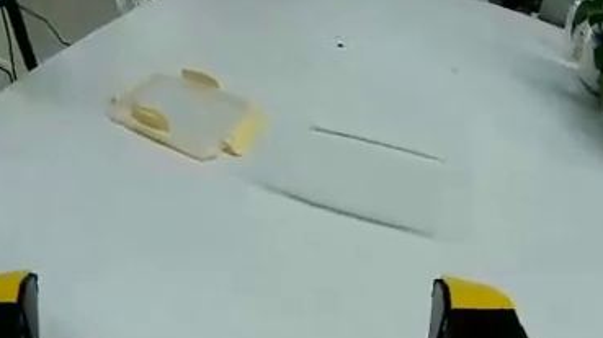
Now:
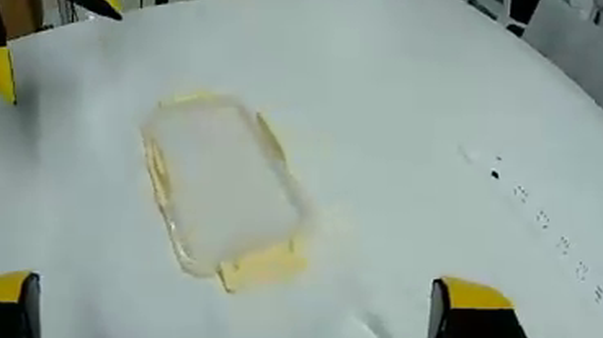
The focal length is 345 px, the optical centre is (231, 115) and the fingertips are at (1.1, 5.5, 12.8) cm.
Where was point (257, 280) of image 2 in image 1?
[248, 140]
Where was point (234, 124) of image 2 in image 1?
[171, 85]
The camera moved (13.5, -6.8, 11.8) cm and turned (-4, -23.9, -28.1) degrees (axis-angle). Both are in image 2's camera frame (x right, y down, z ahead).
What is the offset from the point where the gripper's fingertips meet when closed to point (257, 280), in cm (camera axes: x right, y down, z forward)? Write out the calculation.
Same point in image 1: (248, 140)
Lens distortion: large, but it has little effect on this depth
Corrected for the turn = (248, 140) rotated by (4, 23.9, 28.1) degrees = (388, 161)
Shift in x = 388 - 257 = 131 px
Pixels from centre = 388 - 231 = 157 px
Depth = (focal length * move right - pixels from centre * move ahead) / shift = (345 * 13.5 - 157 * 11.8) / 131 = (4657.5 - 1852.6) / 131 = 2804.9 / 131 = 21.4 cm
Right of the camera ~ 1.7 cm
Down from the camera ~ 11.1 cm
From the fingertips = (right, down, depth) - fingertips = (1.7, 11.1, 21.4) - (1.1, 5.5, 12.8) = (0.6, 5.6, 8.6) cm
Would the fingertips close on that exact spot? no
